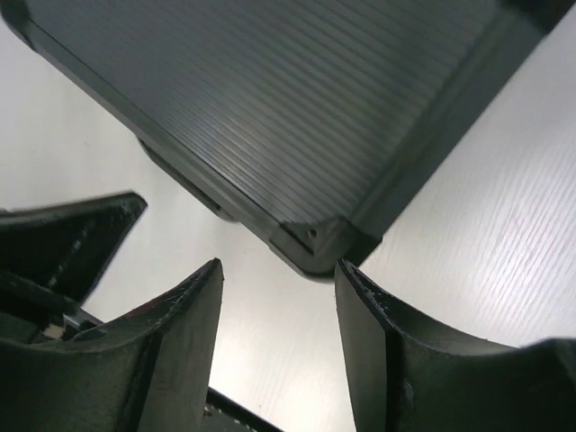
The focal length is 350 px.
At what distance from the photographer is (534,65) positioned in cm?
21.3

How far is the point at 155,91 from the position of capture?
217mm

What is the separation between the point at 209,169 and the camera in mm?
213

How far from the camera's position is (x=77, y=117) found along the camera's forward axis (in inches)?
15.22

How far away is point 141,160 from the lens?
0.360 meters

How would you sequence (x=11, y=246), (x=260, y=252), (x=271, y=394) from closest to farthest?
(x=11, y=246) < (x=260, y=252) < (x=271, y=394)

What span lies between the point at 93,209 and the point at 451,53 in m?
0.221

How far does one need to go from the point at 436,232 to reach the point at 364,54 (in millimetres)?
149

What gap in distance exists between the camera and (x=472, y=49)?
0.145 m

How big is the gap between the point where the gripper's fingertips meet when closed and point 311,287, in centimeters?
16.9

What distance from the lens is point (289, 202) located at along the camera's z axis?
7.71 inches

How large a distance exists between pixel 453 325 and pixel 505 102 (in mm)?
163

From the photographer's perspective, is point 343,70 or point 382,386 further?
point 343,70

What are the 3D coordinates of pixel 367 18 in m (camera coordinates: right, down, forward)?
(0.036, -0.091, 0.159)

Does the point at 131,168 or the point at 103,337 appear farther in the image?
the point at 131,168

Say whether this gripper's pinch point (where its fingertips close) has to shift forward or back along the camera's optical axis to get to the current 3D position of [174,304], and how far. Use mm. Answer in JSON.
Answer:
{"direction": "back", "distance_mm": 55}

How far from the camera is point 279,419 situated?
1.185 feet

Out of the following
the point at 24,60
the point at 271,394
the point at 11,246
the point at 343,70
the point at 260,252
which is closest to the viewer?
the point at 343,70

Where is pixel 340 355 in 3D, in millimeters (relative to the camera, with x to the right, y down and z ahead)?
(47, 122, 314)

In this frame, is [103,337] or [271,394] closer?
[103,337]

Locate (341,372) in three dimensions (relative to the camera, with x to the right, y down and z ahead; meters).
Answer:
(0.048, 0.139, 0.318)

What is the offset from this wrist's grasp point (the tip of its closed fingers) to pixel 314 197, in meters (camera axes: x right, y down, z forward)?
(0.018, -0.032, 0.040)

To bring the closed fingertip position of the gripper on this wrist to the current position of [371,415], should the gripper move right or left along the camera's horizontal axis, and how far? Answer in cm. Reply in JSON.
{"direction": "right", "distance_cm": 2.6}

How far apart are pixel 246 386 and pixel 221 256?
5.68 inches

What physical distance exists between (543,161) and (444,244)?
0.267ft

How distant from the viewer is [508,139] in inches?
8.95

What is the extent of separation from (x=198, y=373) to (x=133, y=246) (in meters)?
0.321
